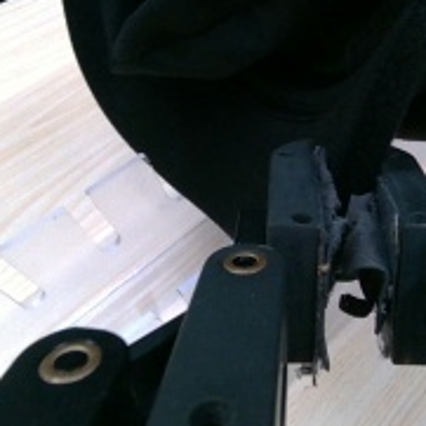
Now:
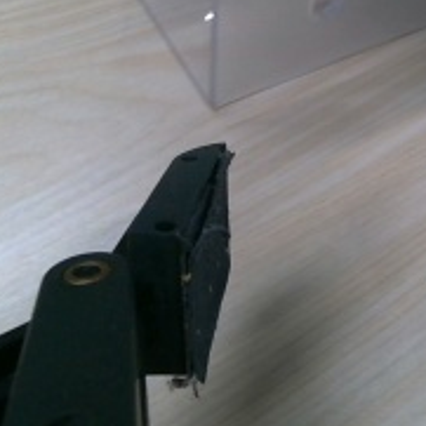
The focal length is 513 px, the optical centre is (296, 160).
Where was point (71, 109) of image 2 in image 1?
out of view
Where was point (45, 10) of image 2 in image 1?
out of view
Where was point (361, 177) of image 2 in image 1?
out of view
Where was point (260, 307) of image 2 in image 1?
out of view
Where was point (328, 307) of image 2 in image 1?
out of view
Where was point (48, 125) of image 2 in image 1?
out of view
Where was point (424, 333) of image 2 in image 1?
out of view
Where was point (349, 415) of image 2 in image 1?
out of view
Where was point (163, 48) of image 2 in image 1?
out of view
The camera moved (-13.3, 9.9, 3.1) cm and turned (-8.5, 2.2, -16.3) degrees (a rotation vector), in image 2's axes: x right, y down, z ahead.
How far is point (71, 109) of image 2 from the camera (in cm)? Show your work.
Same point in image 1: out of view, so can't triangulate
Estimated depth ≈ 16.0 cm
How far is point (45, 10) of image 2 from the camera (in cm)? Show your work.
Same point in image 1: out of view, so can't triangulate
Estimated depth ≈ 18.0 cm
